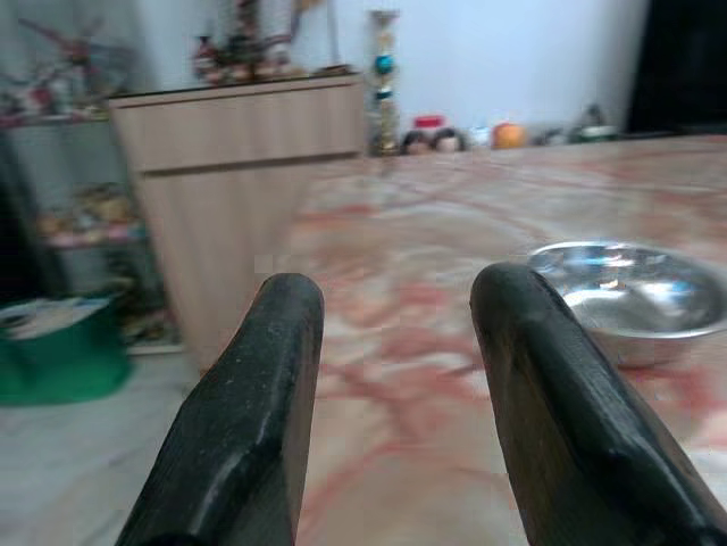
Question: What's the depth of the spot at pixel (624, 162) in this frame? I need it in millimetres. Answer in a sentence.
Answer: From where the picture was taken, the spot at pixel (624, 162) is about 851 mm away.

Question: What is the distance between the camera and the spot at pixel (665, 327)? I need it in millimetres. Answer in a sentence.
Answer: The spot at pixel (665, 327) has a depth from the camera of 337 mm.

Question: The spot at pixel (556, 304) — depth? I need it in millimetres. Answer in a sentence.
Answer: In camera coordinates, the spot at pixel (556, 304) has a depth of 84 mm.

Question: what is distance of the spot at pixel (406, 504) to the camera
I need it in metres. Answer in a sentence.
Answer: Along the camera's viewing axis, the spot at pixel (406, 504) is 0.238 m out.

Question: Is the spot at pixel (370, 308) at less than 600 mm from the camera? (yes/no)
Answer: Yes

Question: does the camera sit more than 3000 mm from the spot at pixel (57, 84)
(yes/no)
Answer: No

